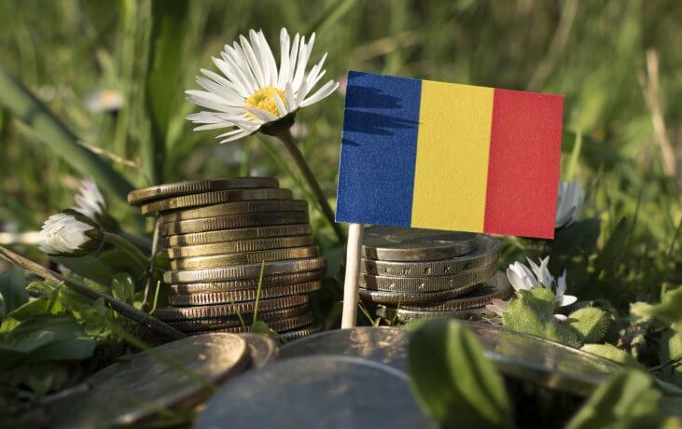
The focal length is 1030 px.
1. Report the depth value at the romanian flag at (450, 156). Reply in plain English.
About 15.2cm from the camera.
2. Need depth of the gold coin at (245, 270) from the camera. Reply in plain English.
Roughly 14.8cm.
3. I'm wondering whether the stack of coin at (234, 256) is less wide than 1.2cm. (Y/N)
N.
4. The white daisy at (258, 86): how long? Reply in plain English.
2.3cm or so.
